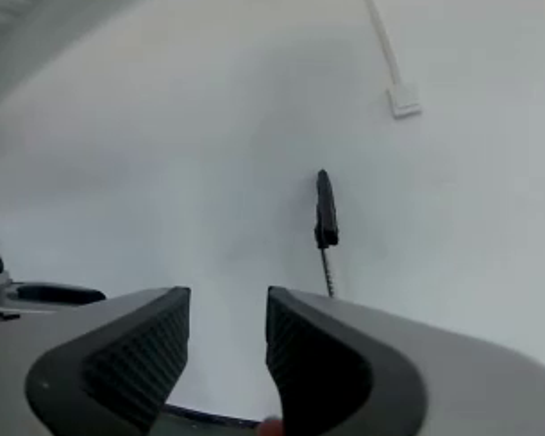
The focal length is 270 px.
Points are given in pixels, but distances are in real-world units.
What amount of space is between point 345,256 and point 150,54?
1.088m

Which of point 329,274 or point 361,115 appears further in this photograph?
point 329,274

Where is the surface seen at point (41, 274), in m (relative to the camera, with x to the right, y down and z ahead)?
(-1.491, 0.452, 1.432)

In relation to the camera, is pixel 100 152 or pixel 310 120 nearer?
pixel 310 120

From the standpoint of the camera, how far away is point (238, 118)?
2.921 ft

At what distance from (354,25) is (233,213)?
77.4 cm

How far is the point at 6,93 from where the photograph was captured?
1182 mm

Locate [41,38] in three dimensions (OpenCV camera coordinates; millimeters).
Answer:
(-1358, -1012, 1004)

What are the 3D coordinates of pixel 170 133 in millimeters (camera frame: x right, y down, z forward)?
(-397, -325, 963)

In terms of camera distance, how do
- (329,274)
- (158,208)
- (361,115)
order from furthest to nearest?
(158,208), (329,274), (361,115)

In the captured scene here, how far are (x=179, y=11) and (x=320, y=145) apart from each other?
0.774m

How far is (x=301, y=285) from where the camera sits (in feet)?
3.279

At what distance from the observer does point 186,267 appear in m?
1.097

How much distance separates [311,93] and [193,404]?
5.219 feet

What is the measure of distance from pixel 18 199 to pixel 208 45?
5.388ft

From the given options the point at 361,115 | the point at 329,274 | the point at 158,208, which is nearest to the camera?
the point at 361,115

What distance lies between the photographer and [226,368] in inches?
47.02

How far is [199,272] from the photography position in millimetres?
1089

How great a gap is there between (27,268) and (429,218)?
2331 mm

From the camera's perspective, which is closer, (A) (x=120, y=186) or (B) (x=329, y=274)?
(B) (x=329, y=274)

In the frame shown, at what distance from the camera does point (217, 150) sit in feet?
3.081

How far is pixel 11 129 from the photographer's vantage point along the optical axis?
123.0cm

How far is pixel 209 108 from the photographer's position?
90.2cm
